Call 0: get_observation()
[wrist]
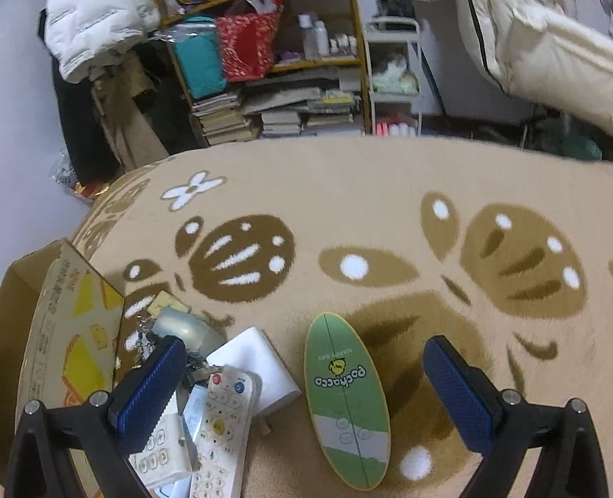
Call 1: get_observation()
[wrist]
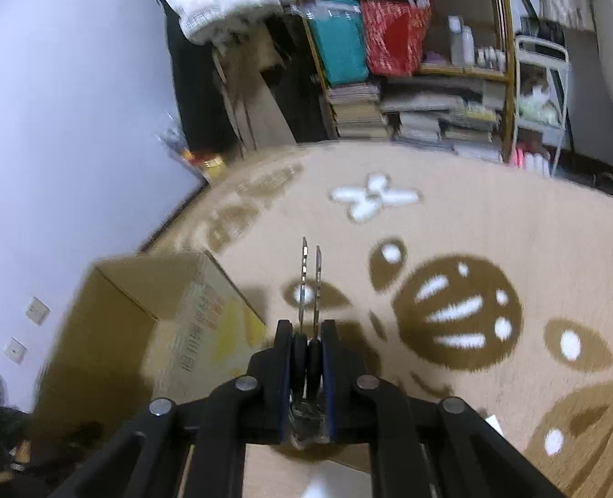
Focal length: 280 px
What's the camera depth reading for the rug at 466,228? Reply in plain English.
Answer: The camera's distance to the rug at 466,228 comes out to 26.1cm.
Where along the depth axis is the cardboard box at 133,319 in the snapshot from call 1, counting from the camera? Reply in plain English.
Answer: From the lens, the cardboard box at 133,319 in the snapshot from call 1 is about 24.5cm away.
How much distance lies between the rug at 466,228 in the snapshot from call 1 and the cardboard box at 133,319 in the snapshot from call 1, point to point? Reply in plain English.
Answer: Between the rug at 466,228 in the snapshot from call 1 and the cardboard box at 133,319 in the snapshot from call 1, the distance is 36.0cm.
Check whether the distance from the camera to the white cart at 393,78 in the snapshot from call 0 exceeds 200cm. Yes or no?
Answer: no
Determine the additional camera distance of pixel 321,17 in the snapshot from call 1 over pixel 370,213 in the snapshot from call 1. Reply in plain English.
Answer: Pixel 321,17 in the snapshot from call 1 is farther from the camera than pixel 370,213 in the snapshot from call 1 by 34.8cm.
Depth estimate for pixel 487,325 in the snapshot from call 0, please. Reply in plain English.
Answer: Along the camera's viewing axis, pixel 487,325 in the snapshot from call 0 is 19.7cm out.
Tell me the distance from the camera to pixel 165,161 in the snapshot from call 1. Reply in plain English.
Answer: From the lens, pixel 165,161 in the snapshot from call 1 is about 106.2cm away.
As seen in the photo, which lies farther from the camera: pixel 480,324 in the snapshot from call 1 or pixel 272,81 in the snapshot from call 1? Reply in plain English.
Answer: Ranking pixel 480,324 in the snapshot from call 1 and pixel 272,81 in the snapshot from call 1 by depth, the farther comes out as pixel 272,81 in the snapshot from call 1.
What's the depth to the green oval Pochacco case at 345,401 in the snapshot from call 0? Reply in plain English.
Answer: Along the camera's viewing axis, the green oval Pochacco case at 345,401 in the snapshot from call 0 is 18.1cm out.
